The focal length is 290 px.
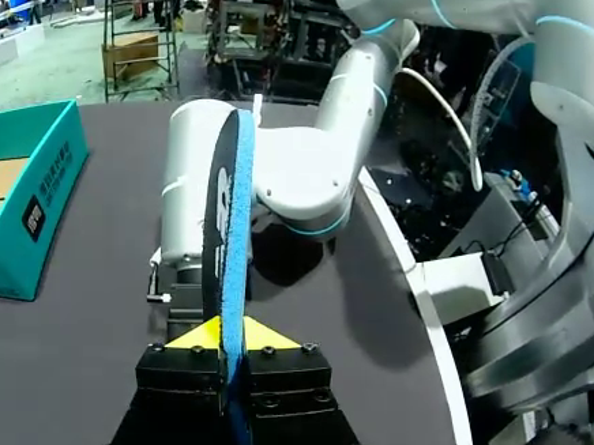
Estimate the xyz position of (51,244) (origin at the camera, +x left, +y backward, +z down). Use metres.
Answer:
(0.395, -0.343, 0.040)

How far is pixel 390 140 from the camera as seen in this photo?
2.483 m

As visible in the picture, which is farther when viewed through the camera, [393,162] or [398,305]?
[393,162]

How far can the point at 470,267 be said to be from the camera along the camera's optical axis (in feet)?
2.894

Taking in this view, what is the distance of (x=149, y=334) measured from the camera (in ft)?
1.044

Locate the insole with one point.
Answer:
[232,202]

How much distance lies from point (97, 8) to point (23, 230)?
6.665 metres

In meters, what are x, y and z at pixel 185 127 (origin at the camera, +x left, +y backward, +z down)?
(0.118, -0.285, -0.105)

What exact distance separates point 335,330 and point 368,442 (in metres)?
0.177

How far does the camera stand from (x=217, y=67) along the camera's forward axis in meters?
2.514

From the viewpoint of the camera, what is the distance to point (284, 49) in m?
1.970

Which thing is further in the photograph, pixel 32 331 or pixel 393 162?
pixel 393 162

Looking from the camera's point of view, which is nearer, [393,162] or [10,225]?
[10,225]

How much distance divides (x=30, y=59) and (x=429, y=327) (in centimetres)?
553.5

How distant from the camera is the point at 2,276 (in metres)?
0.221

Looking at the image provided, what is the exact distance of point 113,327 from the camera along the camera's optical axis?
1.007ft

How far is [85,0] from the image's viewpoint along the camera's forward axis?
11.356ft

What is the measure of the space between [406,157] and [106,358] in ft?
8.211
